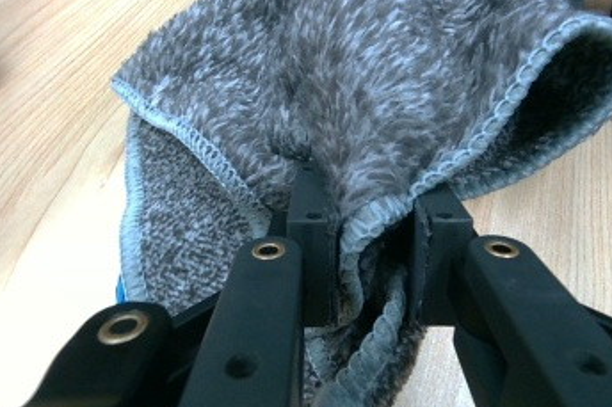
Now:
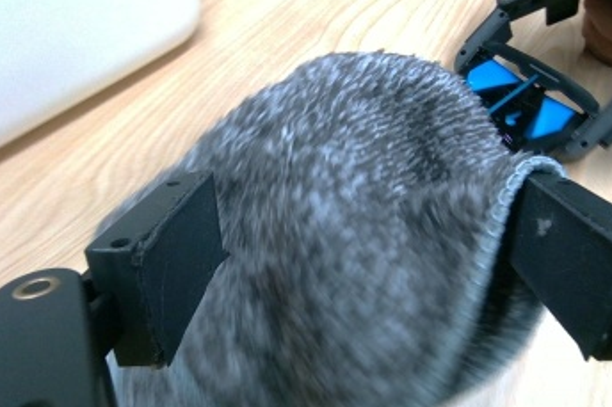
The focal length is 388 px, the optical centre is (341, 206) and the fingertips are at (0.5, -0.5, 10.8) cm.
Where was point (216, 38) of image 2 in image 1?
[21, 82]
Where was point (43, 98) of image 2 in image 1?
out of view
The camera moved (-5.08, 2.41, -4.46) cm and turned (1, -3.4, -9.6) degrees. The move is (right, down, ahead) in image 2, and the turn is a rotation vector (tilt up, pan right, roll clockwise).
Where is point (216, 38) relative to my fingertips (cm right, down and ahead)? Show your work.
Same point in image 1: (21, 82)
Lens distortion: small
With the camera's turn undone = (21, 82) rotated by (-1, 3.4, 9.6) degrees = (83, 47)
Shift in x = 83 - 216 = -133 px
Pixels from centre = 83 - 341 = -258 px
Depth = (focal length * move right - pixels from centre * move ahead) / shift = (388 * (-5.08) - (-258) * (-4.46)) / (-133) = (-1971.04 - 1150.68) / (-133) = -3121.72 / (-133) = 23.5 cm
Right of the camera ≈ -7.7 cm
Down from the camera ≈ -10.3 cm
Offset = (right, down, depth) - fingertips = (-7.7, -10.3, 23.5) - (0.5, -0.5, 10.8) = (-8.2, -9.8, 12.7) cm
Would the fingertips close on that exact spot? no
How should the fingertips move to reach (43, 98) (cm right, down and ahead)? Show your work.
Same point in image 1: out of view, so can't triangulate
Depth by eye ≈ 18.4 cm
Right of the camera ≈ -14.3 cm
Down from the camera ≈ -5.2 cm
Offset = (right, down, depth) - fingertips = (-14.3, -5.2, 18.4) - (0.5, -0.5, 10.8) = (-14.8, -4.7, 7.6) cm
Would the fingertips close on that exact spot? no
